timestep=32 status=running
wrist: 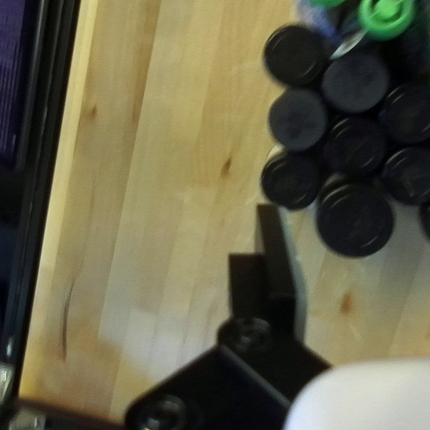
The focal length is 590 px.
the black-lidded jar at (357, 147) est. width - 4.4 centimetres
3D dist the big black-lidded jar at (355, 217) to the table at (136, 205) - 23.2 centimetres
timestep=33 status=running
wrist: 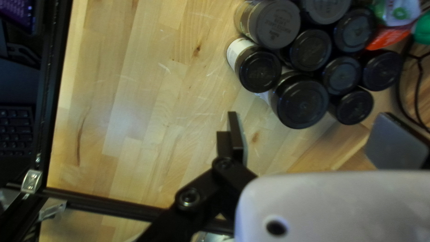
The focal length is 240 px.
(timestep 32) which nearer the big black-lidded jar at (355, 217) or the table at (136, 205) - the big black-lidded jar
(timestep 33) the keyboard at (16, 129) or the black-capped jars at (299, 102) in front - the black-capped jars
